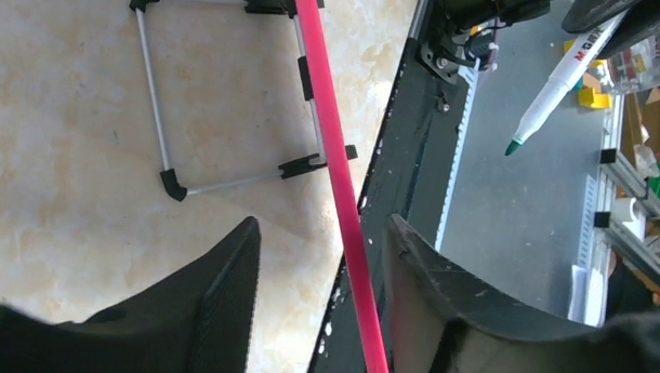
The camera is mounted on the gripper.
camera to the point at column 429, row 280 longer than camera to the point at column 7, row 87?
nope
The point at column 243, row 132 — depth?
around 15.3 inches
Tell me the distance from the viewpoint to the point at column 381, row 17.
around 20.0 inches
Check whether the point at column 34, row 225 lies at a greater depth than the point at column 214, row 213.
nope
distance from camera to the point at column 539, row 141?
around 28.0 inches
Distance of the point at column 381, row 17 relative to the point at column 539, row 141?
around 13.8 inches
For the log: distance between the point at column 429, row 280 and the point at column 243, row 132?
around 12.5 inches
